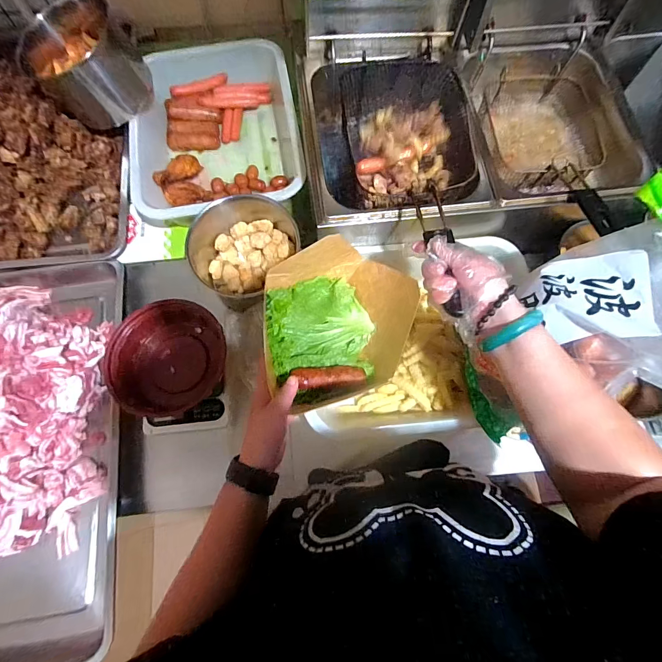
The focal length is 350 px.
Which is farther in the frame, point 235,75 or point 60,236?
point 235,75

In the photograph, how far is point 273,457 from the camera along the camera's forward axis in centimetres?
38.8

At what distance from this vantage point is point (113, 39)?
0.569 m

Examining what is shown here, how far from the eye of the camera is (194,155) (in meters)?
0.700

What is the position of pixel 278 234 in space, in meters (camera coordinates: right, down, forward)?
(-0.093, -0.172, 0.623)

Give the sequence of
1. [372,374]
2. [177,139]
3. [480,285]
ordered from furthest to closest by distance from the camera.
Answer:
[177,139]
[372,374]
[480,285]

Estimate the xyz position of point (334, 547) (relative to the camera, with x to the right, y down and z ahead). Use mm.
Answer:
(3, 147, 238)

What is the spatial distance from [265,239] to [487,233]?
0.394 meters

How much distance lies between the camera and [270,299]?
1.525 feet

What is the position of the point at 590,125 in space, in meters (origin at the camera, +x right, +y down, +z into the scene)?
(0.479, -0.380, 0.646)

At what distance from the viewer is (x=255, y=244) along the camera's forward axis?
631 millimetres

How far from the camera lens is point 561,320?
389mm

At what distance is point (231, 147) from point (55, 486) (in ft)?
2.227

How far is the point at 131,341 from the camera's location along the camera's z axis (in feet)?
1.772

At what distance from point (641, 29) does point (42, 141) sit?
124.0 cm

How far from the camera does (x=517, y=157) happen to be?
0.654 m

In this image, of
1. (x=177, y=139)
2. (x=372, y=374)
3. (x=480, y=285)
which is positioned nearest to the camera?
(x=480, y=285)

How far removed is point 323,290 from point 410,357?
179 mm

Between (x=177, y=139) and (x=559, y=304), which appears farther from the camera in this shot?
(x=177, y=139)

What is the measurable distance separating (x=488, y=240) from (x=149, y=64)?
73.1cm

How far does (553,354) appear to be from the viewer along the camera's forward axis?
13.46 inches

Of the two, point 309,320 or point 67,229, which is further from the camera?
point 67,229

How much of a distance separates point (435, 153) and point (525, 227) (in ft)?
0.661
